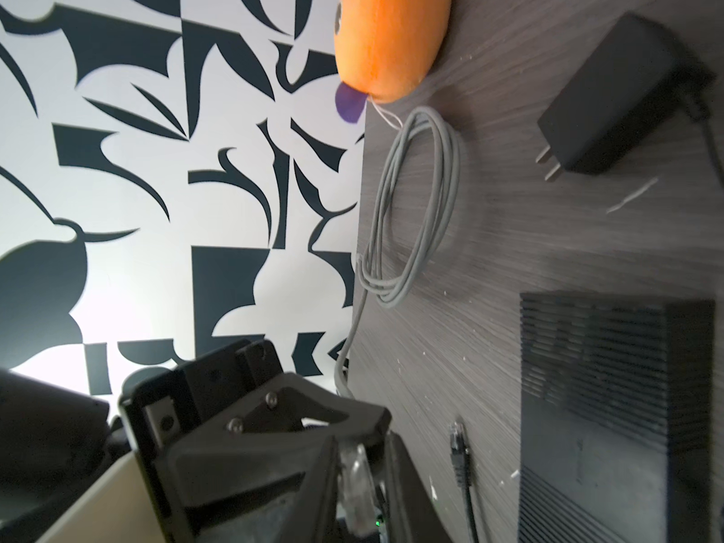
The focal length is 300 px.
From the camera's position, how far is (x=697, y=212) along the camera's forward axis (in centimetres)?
11.9

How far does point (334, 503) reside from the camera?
64 mm

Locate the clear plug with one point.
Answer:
(355,487)

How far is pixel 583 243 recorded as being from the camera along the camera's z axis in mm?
162

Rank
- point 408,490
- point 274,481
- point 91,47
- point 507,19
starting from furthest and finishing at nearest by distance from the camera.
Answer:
point 91,47 → point 507,19 → point 274,481 → point 408,490

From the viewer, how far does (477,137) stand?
0.807 feet

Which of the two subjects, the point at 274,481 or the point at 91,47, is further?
the point at 91,47

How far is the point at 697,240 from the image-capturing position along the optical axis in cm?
11.9

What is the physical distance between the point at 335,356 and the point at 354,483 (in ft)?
2.055

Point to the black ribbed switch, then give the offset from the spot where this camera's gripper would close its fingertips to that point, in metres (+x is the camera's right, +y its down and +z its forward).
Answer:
(606, 423), offset (0.103, 0.008, 0.032)

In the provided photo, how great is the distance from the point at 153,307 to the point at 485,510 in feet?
1.894

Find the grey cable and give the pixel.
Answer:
(417,202)

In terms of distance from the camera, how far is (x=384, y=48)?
248 millimetres

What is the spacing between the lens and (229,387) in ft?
0.501

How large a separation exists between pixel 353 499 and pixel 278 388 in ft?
0.308

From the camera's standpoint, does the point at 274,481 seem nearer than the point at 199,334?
Yes

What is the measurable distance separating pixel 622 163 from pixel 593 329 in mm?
77

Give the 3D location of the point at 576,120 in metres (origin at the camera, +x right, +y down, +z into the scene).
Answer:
(0.099, -0.065, 0.141)

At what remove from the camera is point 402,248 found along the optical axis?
1.236 ft

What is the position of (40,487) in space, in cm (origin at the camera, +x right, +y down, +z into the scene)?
(-15.1, 9.5, 14.2)
